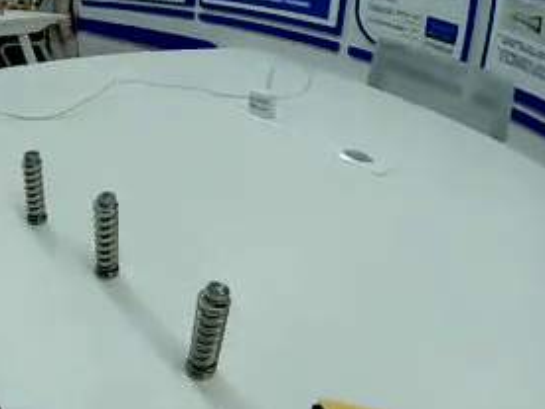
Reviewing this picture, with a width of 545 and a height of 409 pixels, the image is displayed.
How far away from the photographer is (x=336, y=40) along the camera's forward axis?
2347 millimetres

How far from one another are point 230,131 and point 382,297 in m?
0.323

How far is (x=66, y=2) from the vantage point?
2.217 metres

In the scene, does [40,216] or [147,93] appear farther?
[147,93]

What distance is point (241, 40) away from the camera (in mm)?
2763

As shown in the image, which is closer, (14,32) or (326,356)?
(326,356)

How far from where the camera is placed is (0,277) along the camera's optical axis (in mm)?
225

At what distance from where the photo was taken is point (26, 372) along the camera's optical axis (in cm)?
17.3

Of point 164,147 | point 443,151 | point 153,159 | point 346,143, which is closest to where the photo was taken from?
point 153,159

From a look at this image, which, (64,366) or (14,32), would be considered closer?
(64,366)

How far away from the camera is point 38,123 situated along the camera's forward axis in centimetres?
46.3

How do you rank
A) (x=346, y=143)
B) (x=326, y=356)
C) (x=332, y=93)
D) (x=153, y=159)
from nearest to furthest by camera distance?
(x=326, y=356)
(x=153, y=159)
(x=346, y=143)
(x=332, y=93)

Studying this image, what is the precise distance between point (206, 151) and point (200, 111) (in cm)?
15.4

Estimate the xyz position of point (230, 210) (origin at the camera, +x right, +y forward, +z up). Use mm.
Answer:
(-37, 364, -5)

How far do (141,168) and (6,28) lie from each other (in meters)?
1.995

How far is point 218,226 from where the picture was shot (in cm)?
33.8

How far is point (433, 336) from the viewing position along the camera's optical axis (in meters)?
0.273

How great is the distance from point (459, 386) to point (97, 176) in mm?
351

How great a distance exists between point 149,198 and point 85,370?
0.189m

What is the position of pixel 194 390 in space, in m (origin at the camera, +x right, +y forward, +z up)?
(-0.036, 0.197, -0.095)

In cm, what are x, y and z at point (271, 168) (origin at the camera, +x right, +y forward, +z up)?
(-0.1, 46.2, 3.9)

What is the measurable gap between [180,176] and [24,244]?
0.176 metres

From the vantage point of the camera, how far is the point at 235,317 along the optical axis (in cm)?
25.1
